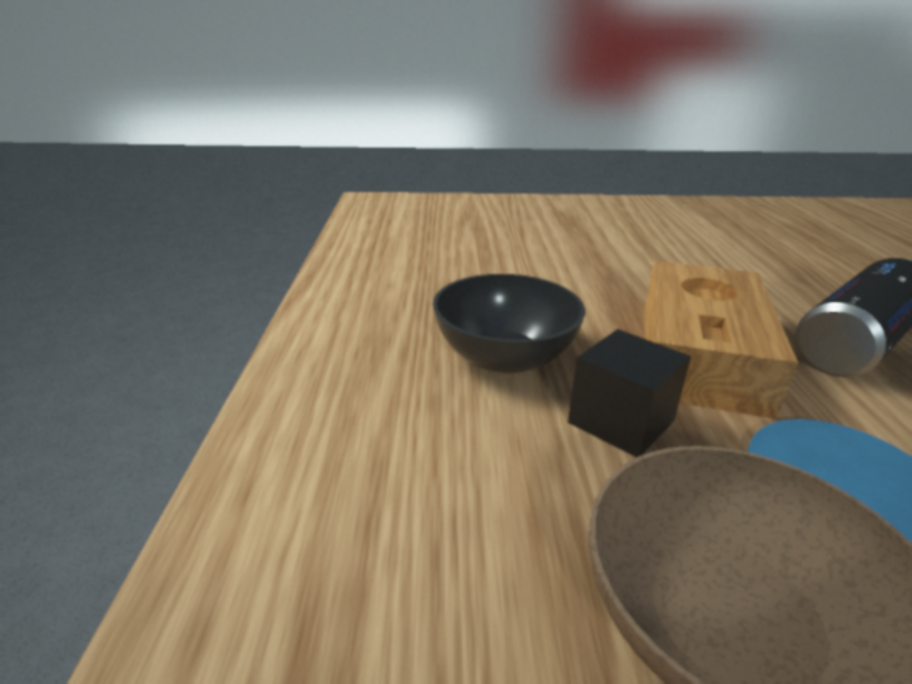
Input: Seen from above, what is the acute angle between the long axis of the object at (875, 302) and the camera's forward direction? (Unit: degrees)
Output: 48°
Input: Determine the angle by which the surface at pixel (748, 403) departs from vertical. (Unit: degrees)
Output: 0°
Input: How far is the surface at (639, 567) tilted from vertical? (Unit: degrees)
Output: 63°
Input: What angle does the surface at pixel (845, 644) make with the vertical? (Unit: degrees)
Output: 64°
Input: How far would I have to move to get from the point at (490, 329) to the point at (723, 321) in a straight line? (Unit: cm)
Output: 16 cm
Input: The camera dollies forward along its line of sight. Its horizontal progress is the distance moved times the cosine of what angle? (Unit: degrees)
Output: 30°
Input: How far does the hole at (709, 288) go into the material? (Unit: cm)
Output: 1 cm
